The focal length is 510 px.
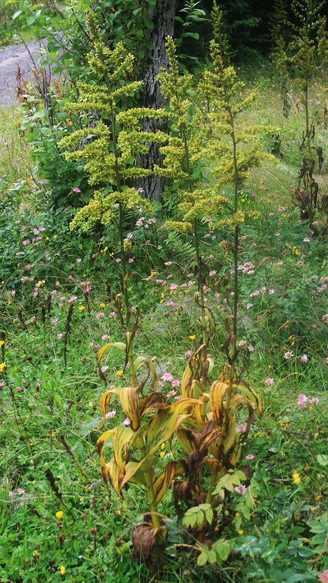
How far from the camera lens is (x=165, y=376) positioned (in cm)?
266

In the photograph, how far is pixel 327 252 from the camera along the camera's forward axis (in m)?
4.00

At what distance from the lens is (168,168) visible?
2.28 meters

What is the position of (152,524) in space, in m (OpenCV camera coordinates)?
(-0.05, 0.95, 2.10)

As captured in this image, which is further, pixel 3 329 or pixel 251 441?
pixel 3 329

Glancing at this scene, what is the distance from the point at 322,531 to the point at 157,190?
3.76m

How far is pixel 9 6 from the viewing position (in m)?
17.5

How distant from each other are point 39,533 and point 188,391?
0.98 m

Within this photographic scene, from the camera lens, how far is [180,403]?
199 centimetres

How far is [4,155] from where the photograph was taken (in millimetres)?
7059

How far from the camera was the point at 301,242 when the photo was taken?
411 centimetres

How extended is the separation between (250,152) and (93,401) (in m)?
1.78

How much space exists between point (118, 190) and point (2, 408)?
1.72m

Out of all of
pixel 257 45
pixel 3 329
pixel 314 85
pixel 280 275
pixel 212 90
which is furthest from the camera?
pixel 257 45

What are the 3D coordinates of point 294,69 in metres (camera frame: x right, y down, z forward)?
(3.27, -5.56, 12.84)

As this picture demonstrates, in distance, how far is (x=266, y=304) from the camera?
335cm

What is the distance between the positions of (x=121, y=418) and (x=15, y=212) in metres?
3.27

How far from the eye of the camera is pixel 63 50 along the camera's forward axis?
5.04 meters

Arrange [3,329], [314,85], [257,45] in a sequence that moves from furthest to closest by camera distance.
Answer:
1. [257,45]
2. [314,85]
3. [3,329]

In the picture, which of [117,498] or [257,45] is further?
[257,45]

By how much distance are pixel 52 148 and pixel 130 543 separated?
3.74m

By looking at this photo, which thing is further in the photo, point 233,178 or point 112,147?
point 112,147

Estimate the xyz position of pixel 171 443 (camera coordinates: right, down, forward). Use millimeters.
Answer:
(36, 744, 2498)
